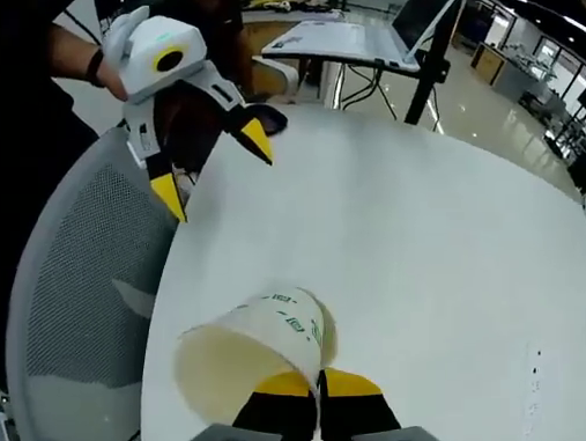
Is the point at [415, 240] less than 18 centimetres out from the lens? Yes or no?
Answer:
no
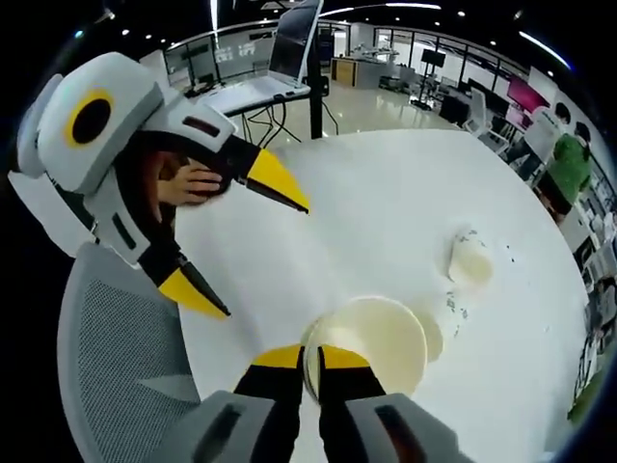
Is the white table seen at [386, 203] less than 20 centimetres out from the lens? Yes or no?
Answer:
no
